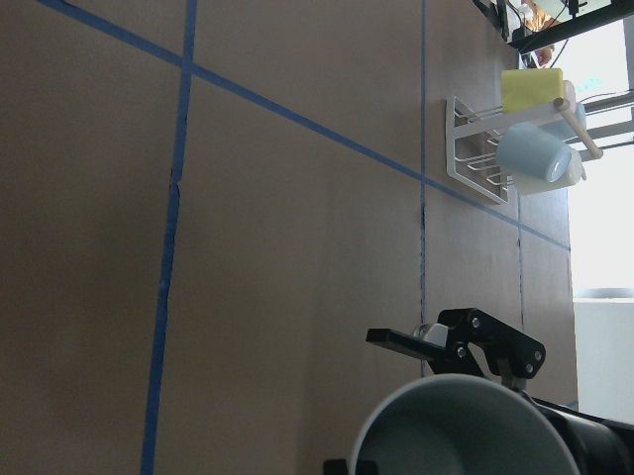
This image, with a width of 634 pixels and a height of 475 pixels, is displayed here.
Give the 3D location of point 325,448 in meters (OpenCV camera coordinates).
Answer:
(0.008, 0.212, 0.468)

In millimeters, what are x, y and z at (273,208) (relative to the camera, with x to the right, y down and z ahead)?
(-42, -31, 443)

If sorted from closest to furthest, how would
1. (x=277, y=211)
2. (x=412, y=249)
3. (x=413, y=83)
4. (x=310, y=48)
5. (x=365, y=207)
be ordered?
(x=277, y=211), (x=310, y=48), (x=365, y=207), (x=412, y=249), (x=413, y=83)

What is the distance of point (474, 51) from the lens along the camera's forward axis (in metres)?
0.857

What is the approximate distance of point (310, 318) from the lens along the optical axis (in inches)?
18.44

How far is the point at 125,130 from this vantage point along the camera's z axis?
0.339 metres

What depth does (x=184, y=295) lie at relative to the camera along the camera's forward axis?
1.194 feet

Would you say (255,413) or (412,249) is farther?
(412,249)

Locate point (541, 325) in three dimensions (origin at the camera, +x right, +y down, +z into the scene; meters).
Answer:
(0.495, 0.188, 1.019)

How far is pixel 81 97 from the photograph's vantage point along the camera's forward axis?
318mm

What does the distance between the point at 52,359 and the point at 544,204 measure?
3.601 feet

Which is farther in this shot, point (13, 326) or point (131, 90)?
point (131, 90)

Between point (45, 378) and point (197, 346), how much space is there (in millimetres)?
111

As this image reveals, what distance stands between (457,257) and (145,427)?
0.539 m

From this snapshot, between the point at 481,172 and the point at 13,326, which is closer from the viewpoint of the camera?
the point at 13,326

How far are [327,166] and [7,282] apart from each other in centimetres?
32.4

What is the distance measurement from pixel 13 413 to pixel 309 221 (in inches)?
11.67

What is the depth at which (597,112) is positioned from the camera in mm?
1239

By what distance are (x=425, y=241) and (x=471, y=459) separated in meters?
0.445

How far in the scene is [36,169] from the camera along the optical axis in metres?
0.292

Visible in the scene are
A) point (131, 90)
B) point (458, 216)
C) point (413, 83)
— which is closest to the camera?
point (131, 90)

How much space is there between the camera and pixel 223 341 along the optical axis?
38.7 cm

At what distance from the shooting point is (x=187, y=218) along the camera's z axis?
0.371m
